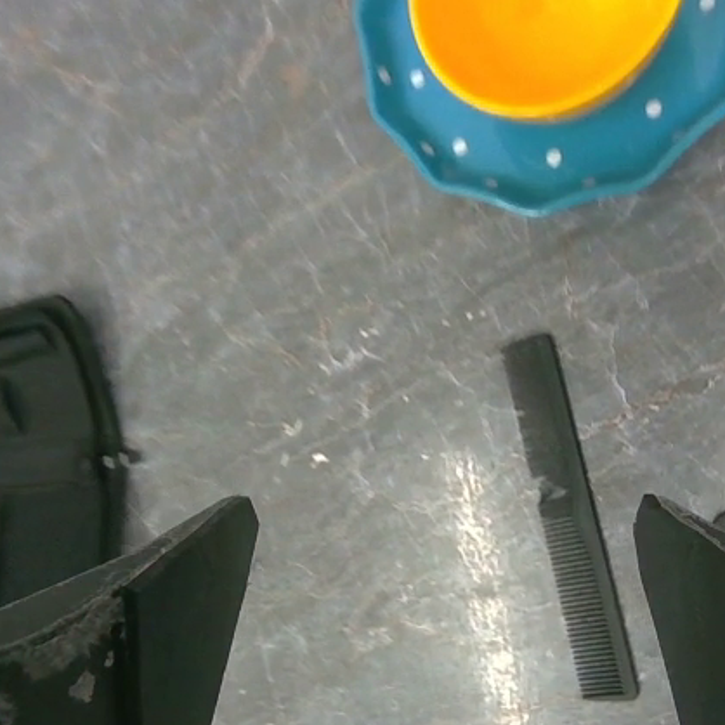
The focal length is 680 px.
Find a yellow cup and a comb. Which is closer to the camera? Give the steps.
Yellow cup: at (519, 59), depth ≈ 28.6 cm
Comb: at (600, 654), depth ≈ 33.5 cm
Depths: 28.6 < 33.5
Answer: yellow cup
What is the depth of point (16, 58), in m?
0.446
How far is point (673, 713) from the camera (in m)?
0.325
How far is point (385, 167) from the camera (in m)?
0.361
